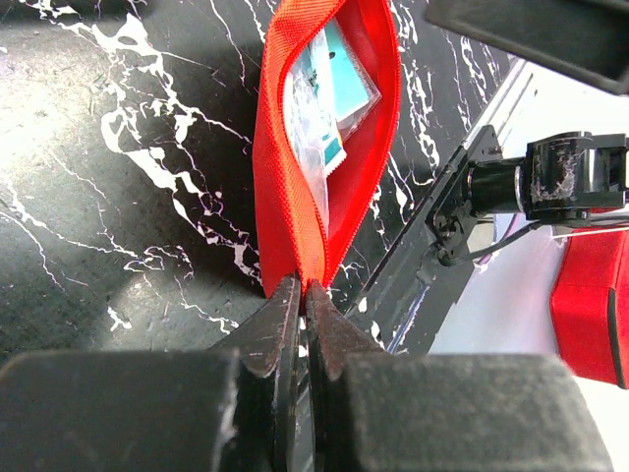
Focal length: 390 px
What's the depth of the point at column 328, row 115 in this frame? about 18.7 cm
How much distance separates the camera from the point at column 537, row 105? about 63.7 cm
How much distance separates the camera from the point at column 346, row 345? about 8.4 cm
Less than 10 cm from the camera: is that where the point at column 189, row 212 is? no
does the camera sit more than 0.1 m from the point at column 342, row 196 yes
